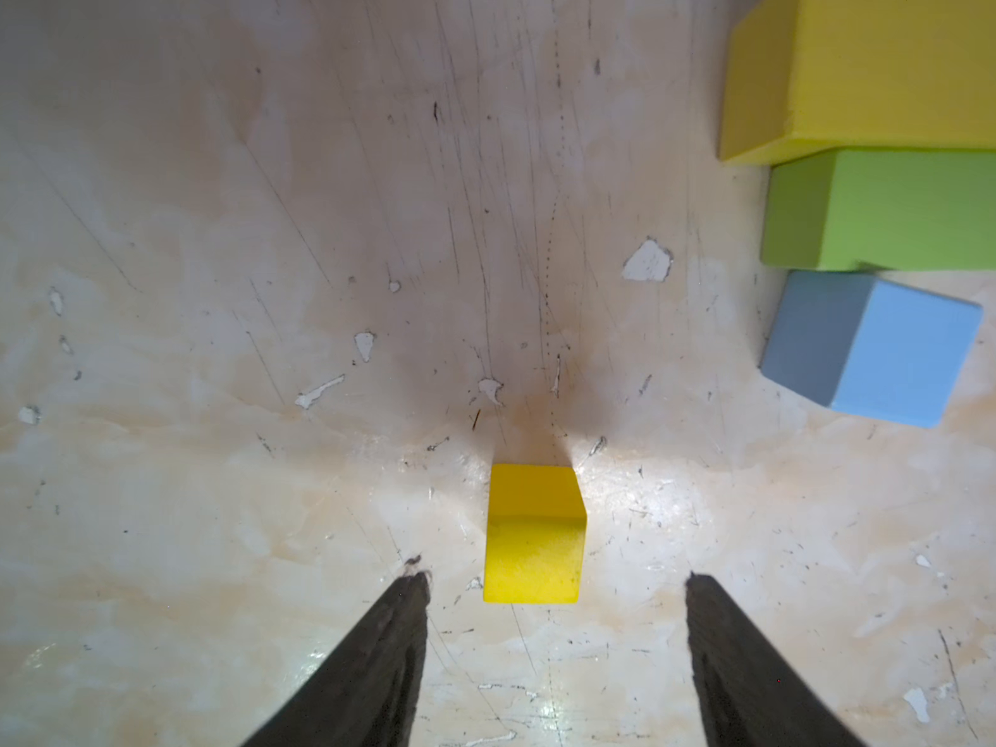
If a tool must reach the light green block located at 862,208 from the side facing the yellow rectangular wooden block located at 537,511, is that right or left, from the camera's view?
=> Left
Suppose two grippers wait at opposite side edges of the image. Which one, left or right, has the shorter reach to the pale blue cube located at 870,342?
=> Right
If the robot collected items in top-down order as shown in the photo, which of the light green block located at 862,208 or the pale blue cube located at 870,342 would be collected earlier?
=> The light green block
If the photo were a map with north at the top, would the pale blue cube located at 870,342 be north of the light green block located at 862,208?
=> No
Trimming one side off the image so that the pale blue cube located at 870,342 stays in, which side goes, the right or left?
=> Left
Suppose a coordinate system puts the yellow rectangular wooden block located at 537,511 at a lower x than the light green block located at 862,208. Toward which image side, right or left, does x increase?
=> Right
